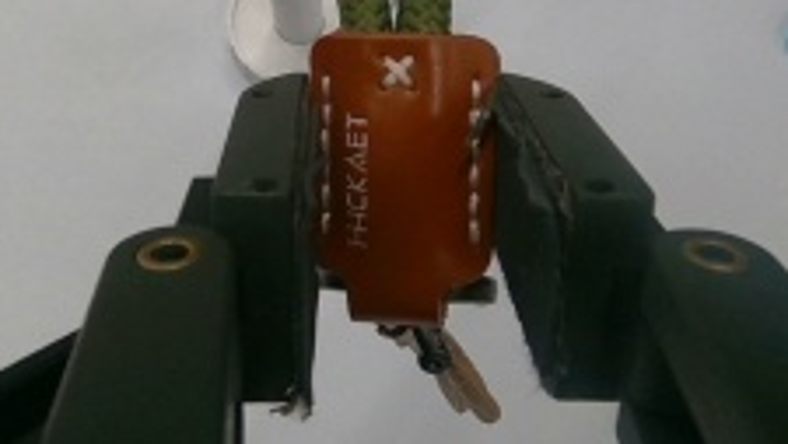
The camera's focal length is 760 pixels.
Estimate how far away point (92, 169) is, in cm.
30.2
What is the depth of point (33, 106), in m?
0.309
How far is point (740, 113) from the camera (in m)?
0.313
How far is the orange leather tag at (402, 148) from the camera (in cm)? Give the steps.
True size ~ 3.7 cm
Endpoints: (398, 323), (406, 37)
Size in pixels = sqrt((406 - 398)**2 + (323 - 37)**2) = 286 px
Depth = focal length * true size / size in pixels = 760 * 3.7 / 286 = 9.8 cm
